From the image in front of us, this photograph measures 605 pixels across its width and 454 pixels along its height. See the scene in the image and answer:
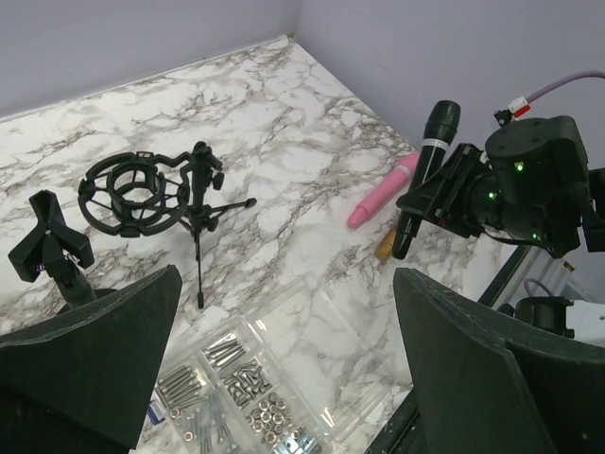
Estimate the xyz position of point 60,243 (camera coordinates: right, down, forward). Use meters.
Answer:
(-0.186, 0.009, 0.279)

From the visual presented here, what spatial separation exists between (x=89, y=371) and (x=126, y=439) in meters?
0.032

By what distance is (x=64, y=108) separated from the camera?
0.609 metres

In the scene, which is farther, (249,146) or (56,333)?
(249,146)

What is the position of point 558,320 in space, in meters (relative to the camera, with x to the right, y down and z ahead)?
(0.330, 0.115, 0.477)

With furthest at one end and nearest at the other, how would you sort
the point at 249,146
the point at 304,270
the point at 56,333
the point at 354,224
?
the point at 249,146
the point at 354,224
the point at 304,270
the point at 56,333

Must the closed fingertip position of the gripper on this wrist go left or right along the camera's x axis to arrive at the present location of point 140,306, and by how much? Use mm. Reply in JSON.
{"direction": "left", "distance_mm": 44}

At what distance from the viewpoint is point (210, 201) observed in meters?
0.594

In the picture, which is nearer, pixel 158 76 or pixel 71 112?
pixel 71 112

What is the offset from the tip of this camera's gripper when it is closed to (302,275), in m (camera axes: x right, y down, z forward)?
(0.002, 0.049, 0.424)

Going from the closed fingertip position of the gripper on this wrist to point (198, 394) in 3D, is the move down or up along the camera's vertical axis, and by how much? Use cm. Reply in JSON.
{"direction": "down", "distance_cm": 17.9}

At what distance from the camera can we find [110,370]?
0.095 meters

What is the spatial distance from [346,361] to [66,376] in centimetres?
48.5

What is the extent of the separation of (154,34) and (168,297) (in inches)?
26.53

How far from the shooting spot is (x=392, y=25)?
2.450 feet

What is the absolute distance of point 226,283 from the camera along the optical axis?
0.533m

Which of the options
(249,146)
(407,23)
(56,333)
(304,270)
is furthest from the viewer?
(407,23)

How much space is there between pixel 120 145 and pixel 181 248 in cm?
21.4

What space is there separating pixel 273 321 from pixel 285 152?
325 mm

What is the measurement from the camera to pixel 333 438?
46.7cm

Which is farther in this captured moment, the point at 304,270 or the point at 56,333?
the point at 304,270

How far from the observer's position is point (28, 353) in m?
0.068

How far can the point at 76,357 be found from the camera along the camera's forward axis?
0.262 ft

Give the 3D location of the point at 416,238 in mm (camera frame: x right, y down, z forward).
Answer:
(204, 13, 679)

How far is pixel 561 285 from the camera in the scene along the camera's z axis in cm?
72.4

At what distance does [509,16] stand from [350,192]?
1.281 feet

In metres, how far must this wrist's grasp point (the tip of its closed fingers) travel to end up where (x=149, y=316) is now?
0.054
